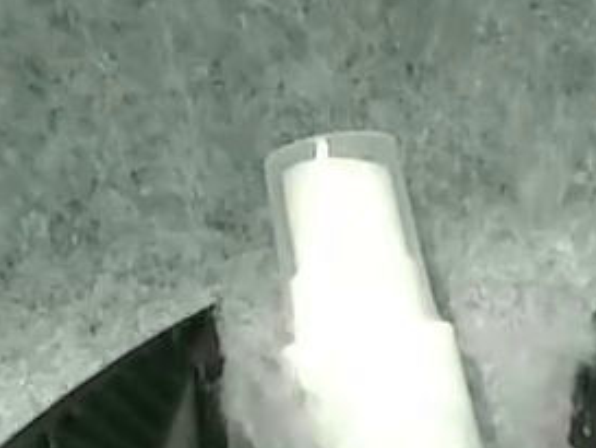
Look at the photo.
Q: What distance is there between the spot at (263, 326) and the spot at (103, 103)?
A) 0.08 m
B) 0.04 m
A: B
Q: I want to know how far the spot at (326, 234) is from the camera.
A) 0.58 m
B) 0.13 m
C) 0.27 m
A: B
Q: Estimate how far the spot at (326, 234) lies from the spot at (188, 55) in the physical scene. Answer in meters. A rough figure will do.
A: 0.03 m
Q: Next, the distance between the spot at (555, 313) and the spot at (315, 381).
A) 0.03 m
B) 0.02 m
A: A
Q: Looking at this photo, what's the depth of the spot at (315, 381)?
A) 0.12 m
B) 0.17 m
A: A
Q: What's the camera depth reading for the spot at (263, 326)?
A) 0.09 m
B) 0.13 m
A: B
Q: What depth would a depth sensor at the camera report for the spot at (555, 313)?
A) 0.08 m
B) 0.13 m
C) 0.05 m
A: B
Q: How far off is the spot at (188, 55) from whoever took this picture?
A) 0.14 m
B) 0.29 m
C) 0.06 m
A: A
